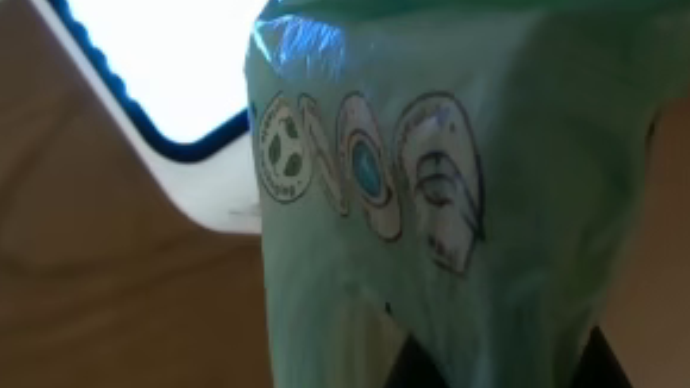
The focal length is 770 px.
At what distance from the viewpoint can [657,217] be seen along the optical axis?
225 millimetres

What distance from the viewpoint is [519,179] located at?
74mm

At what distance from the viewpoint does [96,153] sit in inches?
13.93

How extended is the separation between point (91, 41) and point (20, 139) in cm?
16.1

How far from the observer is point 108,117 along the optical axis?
350mm

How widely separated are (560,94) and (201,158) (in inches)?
6.69

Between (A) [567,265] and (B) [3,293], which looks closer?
(A) [567,265]

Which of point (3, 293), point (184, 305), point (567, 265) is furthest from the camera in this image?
point (3, 293)

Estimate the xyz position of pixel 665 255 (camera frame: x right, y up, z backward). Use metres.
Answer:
(0.097, -0.019, -0.225)

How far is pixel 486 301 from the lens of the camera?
7.5 cm

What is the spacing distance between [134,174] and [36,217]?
6.1cm

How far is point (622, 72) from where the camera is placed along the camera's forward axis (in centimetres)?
7.7

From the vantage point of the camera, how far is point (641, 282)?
0.229 meters

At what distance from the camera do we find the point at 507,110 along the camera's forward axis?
0.074 m

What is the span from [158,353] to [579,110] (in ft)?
0.949

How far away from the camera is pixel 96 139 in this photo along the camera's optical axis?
354 millimetres

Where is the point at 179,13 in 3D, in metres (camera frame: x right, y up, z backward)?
(-0.045, 0.050, -0.220)

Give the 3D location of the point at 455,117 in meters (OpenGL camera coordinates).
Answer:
(0.011, 0.008, -0.077)

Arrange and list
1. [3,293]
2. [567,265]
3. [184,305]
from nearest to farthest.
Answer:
[567,265] < [184,305] < [3,293]

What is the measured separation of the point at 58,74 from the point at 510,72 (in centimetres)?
32.6

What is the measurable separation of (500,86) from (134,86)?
0.179m
